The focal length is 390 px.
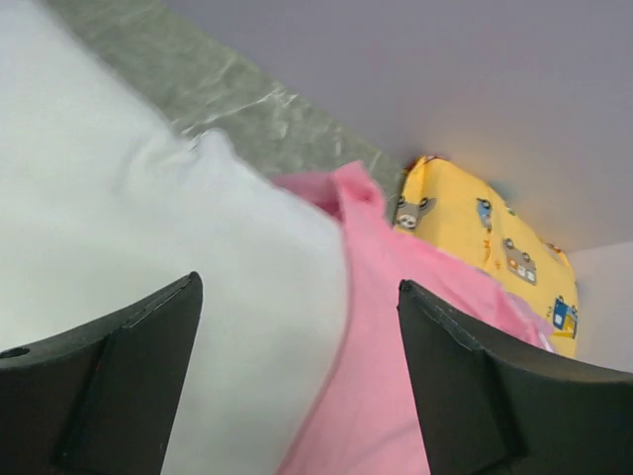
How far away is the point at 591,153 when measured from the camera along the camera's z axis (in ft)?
1.922

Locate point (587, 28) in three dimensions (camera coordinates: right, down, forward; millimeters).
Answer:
(298, -232, 420)

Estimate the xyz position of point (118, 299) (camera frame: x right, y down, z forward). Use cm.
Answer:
(-10.1, 3.0, 19.7)

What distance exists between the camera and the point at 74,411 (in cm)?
7.3

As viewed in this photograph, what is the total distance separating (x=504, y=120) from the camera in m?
0.558

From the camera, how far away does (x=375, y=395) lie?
0.802 feet

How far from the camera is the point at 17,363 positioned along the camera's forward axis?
0.067 m

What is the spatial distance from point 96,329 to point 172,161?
0.531 ft

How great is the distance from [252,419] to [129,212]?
0.436 ft

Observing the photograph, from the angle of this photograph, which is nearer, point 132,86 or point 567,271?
point 132,86

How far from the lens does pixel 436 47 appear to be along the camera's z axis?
47.6 centimetres

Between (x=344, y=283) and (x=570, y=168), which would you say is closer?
(x=344, y=283)

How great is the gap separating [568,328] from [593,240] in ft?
0.676

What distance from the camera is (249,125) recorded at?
0.516 metres

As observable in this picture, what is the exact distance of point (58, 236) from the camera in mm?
190

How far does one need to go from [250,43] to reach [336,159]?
0.661 ft

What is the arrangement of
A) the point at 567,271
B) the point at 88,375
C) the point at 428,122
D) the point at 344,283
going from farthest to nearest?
the point at 567,271 > the point at 428,122 > the point at 344,283 > the point at 88,375

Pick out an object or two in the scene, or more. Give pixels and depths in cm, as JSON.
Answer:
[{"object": "pillow", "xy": [119, 218], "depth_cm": 20.8}]
